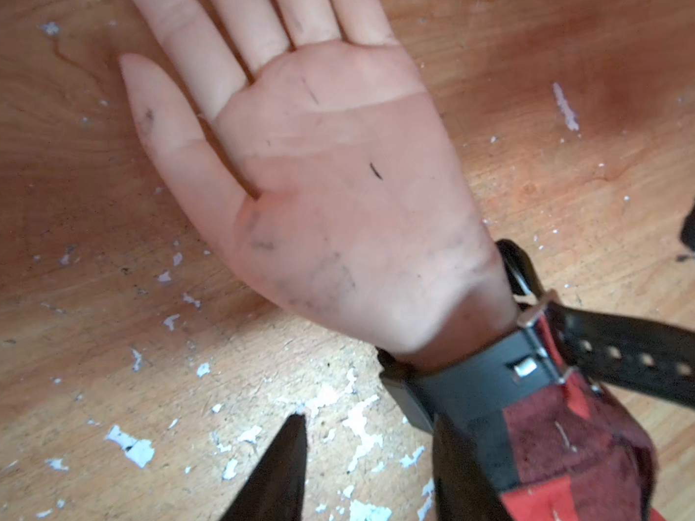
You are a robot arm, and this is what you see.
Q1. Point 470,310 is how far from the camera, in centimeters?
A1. Roughly 11 cm

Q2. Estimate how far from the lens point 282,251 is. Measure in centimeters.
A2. Roughly 10 cm

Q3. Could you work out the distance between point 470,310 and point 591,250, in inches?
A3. Roughly 5 in

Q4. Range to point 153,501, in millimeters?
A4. Roughly 145 mm

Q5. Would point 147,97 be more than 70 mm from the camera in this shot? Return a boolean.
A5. True

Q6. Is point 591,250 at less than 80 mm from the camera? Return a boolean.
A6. False

